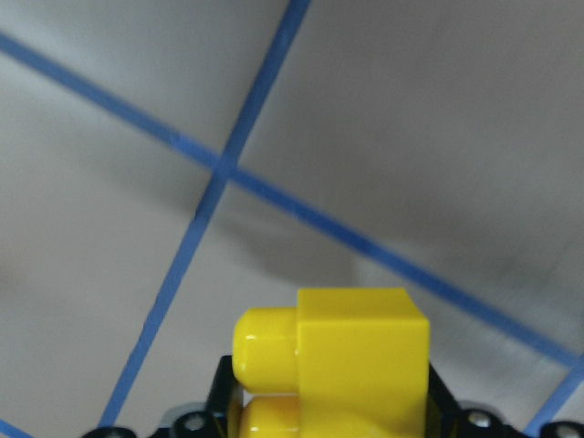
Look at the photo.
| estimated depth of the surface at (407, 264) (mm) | 237 |
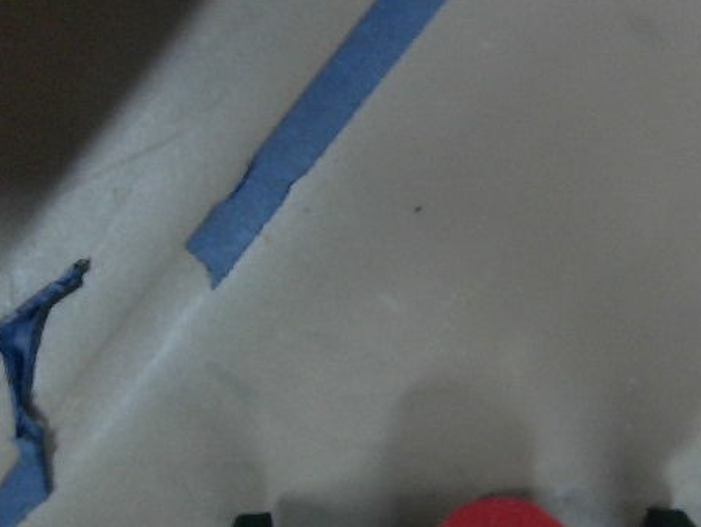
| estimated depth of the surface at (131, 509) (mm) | 153 |
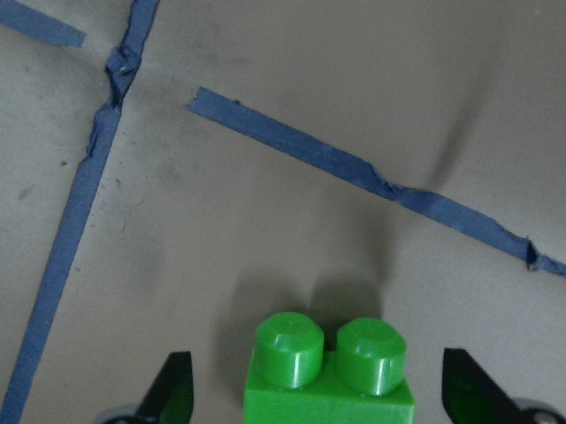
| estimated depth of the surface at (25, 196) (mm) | 168 |
